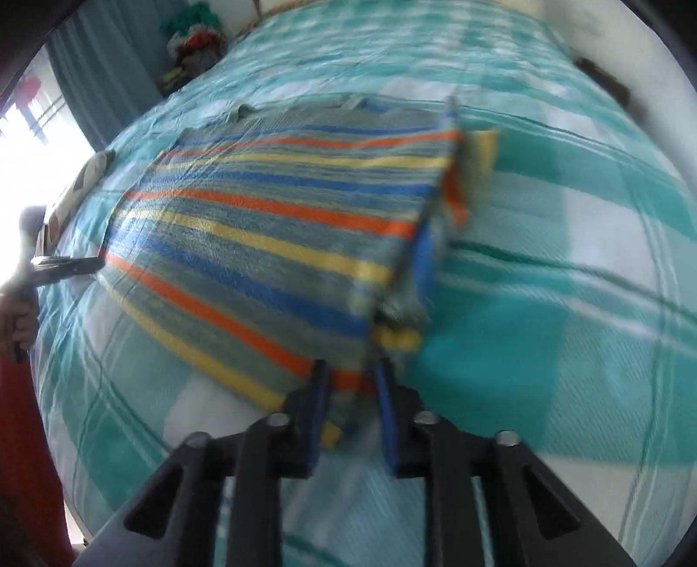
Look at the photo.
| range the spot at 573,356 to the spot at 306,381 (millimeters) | 117 |
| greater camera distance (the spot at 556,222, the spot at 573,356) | spot at 556,222 |
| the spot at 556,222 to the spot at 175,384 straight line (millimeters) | 225 |
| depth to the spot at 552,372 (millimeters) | 85 |
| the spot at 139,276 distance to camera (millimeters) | 153 |
